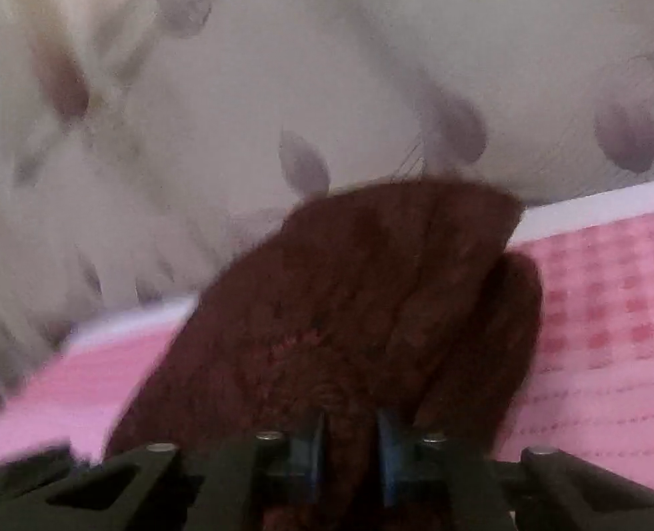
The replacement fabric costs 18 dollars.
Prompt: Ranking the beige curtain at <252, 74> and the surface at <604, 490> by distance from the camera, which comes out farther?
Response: the beige curtain at <252, 74>

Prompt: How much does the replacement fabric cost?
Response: The replacement fabric costs 18 dollars.

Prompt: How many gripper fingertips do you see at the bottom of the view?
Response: Two

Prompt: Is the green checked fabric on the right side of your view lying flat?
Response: The checked fabric is pink, not green.

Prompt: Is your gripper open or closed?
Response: It is mostly closed, with a small gap between the tips where the brown fabric is.

